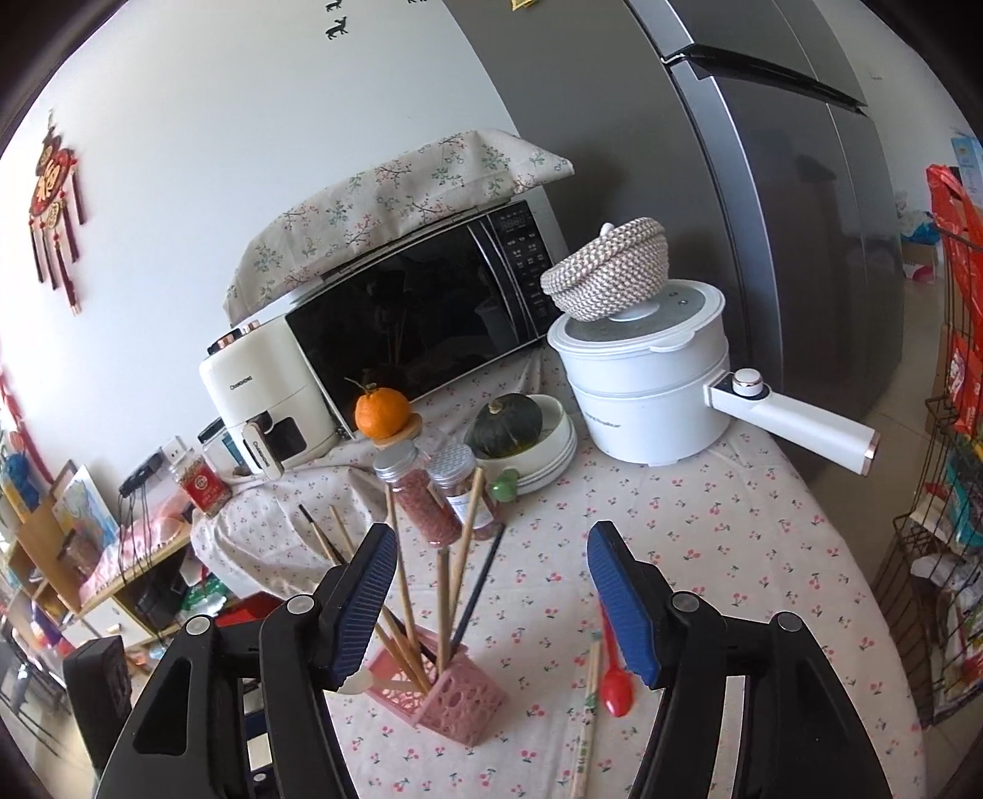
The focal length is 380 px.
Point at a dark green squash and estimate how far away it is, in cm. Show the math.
Position in the image: (507, 425)
Edge pixels: (490, 458), (525, 396)
Size in pixels = √((525 − 490)² + (458 − 396)²) = 71 px
Real size ≈ 9.8 cm
Depth = focal length × real size / size in pixels = 380 × 9.8 / 71 = 52.5 cm
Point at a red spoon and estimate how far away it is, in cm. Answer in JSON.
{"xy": [615, 683], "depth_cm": 25.6}
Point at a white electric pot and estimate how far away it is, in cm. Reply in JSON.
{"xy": [657, 392], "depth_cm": 38.6}
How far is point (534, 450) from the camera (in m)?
0.471
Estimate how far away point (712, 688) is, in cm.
4.9
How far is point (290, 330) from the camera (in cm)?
53.1
